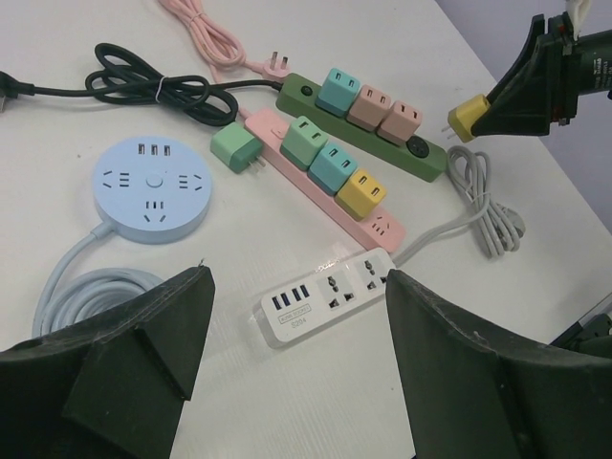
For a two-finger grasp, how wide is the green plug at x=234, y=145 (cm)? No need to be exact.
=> 5 centimetres
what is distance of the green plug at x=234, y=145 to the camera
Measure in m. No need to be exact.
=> Approximately 0.41 metres.
